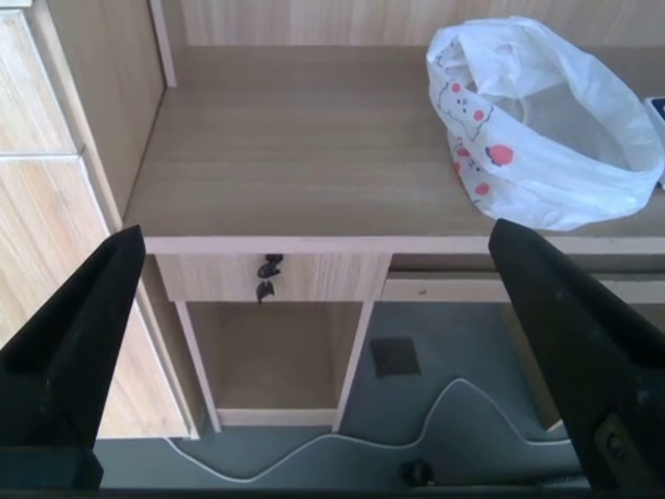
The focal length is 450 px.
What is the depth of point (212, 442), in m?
1.035
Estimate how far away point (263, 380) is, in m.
1.005
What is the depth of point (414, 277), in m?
0.598
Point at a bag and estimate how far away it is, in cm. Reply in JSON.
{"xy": [557, 150], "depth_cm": 47.3}
